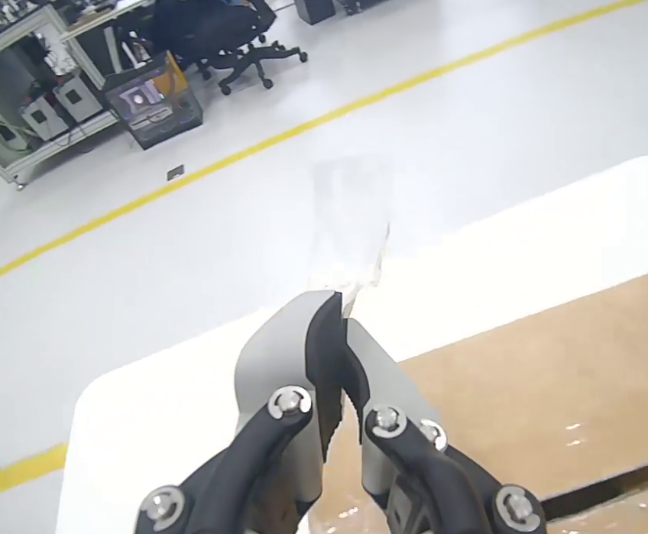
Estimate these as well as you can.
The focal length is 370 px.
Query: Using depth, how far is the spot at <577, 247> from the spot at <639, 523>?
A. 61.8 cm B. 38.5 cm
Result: B
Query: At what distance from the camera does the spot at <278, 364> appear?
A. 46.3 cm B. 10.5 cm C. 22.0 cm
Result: B
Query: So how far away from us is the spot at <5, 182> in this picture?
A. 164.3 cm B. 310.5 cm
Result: B
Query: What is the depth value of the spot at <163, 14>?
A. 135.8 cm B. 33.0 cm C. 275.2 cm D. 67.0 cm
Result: C
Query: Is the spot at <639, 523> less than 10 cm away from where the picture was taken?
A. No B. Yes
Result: A
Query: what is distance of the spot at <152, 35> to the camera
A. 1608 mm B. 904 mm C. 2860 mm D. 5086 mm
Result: C
